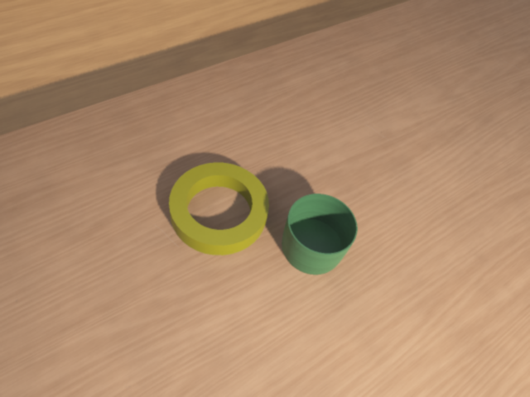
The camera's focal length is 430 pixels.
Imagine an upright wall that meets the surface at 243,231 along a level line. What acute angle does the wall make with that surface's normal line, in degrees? 0°
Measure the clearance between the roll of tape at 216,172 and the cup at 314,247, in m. 0.02 meters
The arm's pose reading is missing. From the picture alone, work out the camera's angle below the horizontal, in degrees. 55°
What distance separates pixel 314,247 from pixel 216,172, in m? 0.15 meters
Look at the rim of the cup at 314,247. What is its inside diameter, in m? 0.07 meters
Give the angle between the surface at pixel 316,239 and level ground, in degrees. 0°
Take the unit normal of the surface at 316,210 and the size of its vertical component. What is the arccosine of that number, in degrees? 88°
